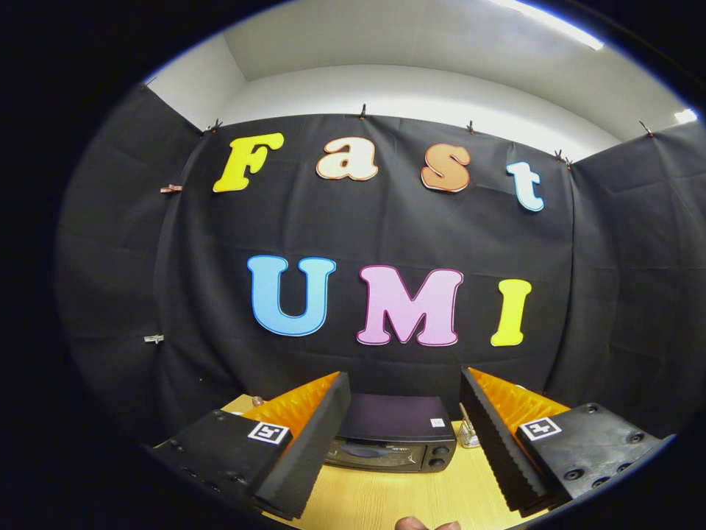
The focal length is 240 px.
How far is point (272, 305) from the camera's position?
0.849 metres

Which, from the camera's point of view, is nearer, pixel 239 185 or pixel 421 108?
pixel 239 185

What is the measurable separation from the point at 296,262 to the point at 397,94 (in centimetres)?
131.0

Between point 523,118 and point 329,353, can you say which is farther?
point 523,118

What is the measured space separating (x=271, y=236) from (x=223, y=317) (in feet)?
1.350

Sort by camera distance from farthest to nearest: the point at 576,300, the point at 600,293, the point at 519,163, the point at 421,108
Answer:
the point at 421,108 → the point at 519,163 → the point at 576,300 → the point at 600,293

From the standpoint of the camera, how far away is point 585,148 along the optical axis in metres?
1.015

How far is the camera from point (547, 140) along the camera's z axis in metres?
1.034

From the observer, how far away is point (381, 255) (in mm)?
861

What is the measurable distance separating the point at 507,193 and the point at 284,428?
1.198 meters

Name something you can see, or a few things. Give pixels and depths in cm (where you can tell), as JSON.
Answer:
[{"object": "oven", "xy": [392, 438], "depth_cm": 37.3}, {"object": "desk", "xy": [379, 500]}]

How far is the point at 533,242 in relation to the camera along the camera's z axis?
0.840 metres

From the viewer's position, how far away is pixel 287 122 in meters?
1.014

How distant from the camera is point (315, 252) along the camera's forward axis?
877 millimetres

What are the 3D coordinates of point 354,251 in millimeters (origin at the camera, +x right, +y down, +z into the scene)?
(3, -56, 869)

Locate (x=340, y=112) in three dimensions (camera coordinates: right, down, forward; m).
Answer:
(-0.126, -0.951, 1.080)

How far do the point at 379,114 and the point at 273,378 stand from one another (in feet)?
4.949

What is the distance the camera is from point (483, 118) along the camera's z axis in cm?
107.3
